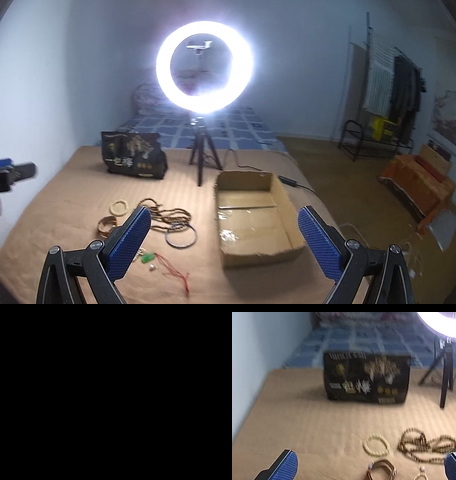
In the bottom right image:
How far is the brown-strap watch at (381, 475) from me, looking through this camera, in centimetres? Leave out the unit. 33.4
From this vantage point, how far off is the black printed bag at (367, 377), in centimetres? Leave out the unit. 47.6
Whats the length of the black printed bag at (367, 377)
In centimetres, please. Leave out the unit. 23.4
